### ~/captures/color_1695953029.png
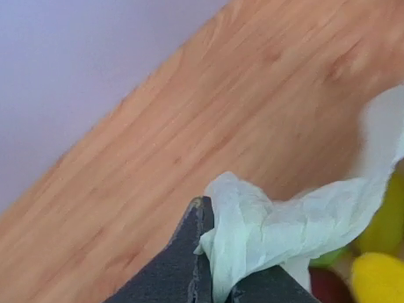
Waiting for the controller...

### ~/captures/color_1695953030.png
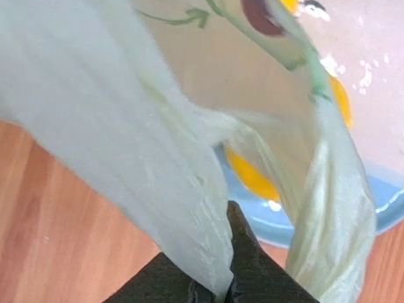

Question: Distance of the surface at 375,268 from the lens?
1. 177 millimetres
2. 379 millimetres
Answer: 2

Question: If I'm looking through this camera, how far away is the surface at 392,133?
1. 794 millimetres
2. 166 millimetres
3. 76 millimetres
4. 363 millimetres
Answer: 4

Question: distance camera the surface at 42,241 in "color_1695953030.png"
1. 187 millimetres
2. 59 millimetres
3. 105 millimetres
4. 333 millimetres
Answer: 4

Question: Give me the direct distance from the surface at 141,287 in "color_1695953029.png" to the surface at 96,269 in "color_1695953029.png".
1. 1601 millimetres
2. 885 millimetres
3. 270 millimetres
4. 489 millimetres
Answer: 4

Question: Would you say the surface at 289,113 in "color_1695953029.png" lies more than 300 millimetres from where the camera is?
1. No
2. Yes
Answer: 2

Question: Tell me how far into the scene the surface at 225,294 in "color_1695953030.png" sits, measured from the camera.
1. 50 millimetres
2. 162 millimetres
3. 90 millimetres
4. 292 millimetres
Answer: 3

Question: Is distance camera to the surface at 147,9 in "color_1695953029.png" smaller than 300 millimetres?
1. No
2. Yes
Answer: 1

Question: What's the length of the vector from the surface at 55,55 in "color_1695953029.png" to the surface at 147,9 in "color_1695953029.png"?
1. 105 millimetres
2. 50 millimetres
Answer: 1

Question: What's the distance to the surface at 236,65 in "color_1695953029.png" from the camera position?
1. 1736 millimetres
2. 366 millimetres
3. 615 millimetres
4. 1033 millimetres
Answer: 3

